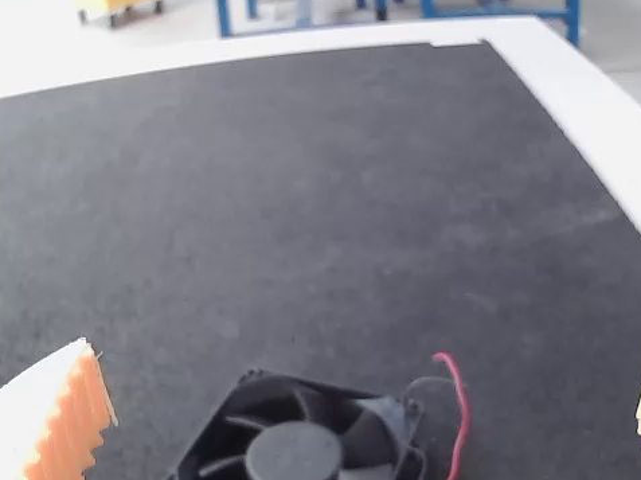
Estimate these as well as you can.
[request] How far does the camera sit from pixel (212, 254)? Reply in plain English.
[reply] Pixel (212, 254) is at a depth of 49.9 centimeters.
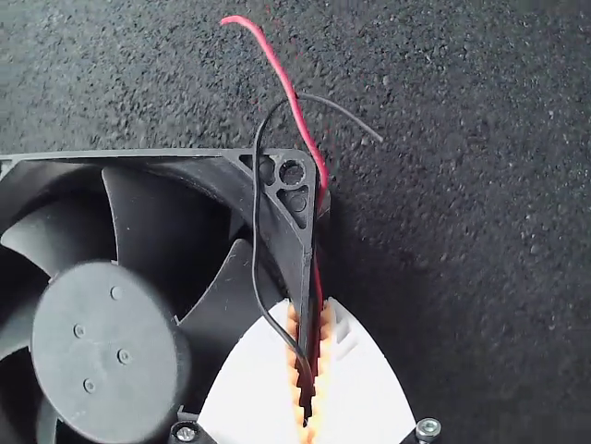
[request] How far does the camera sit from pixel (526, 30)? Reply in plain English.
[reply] Pixel (526, 30) is at a depth of 12.3 centimeters.
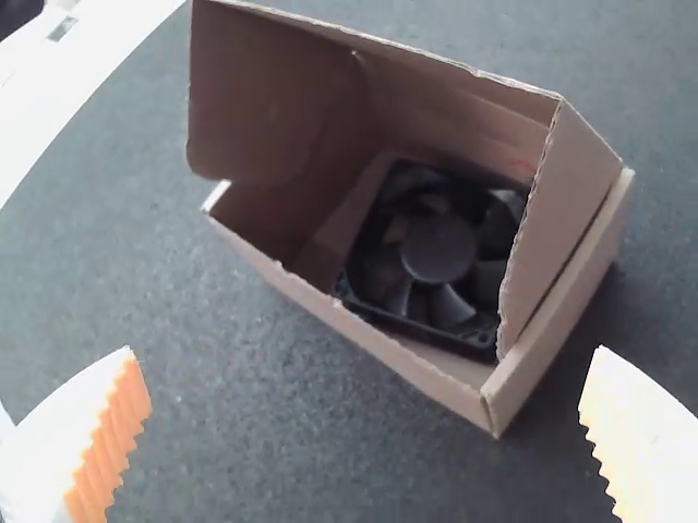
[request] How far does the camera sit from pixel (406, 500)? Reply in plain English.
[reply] Pixel (406, 500) is at a depth of 29.3 centimeters.
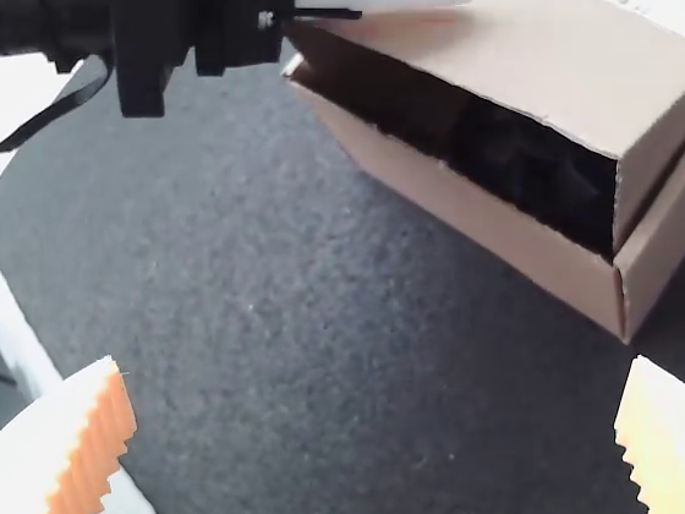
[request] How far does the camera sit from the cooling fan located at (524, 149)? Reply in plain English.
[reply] The cooling fan located at (524, 149) is at a depth of 30.8 centimeters.
